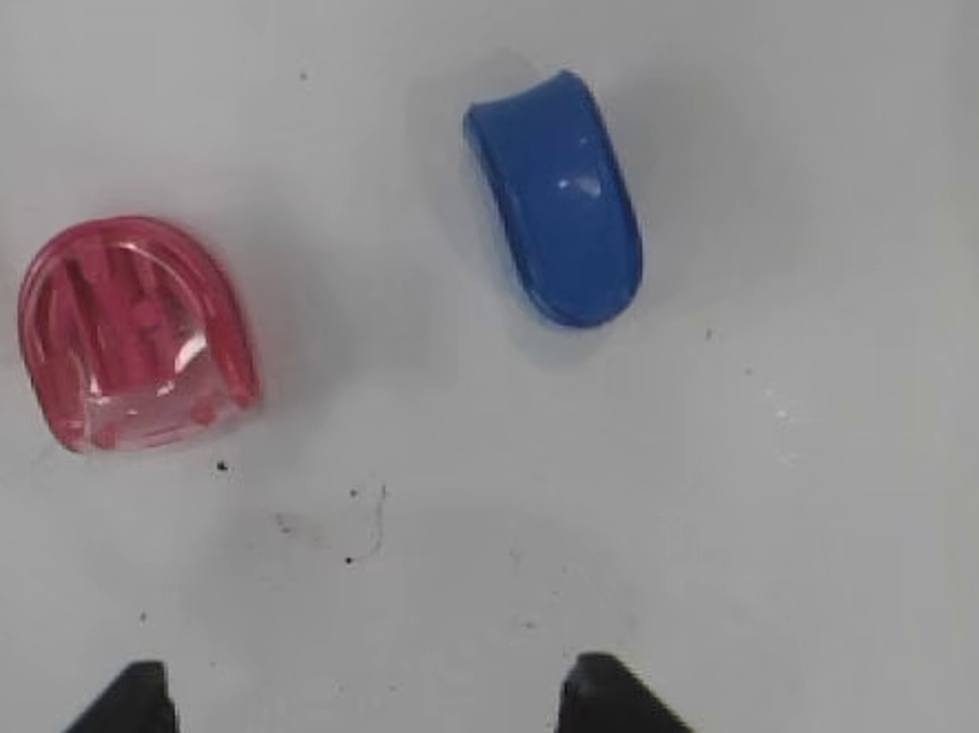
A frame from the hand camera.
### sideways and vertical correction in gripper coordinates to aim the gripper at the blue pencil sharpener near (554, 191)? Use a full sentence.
Aligning the claw with the blue pencil sharpener near (554, 191) in gripper coordinates takes 1.2 inches right and 1.7 inches up.

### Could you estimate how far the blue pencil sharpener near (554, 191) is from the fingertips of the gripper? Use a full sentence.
The straight-line distance between the gripper tips and the blue pencil sharpener near (554, 191) is 3.2 inches.

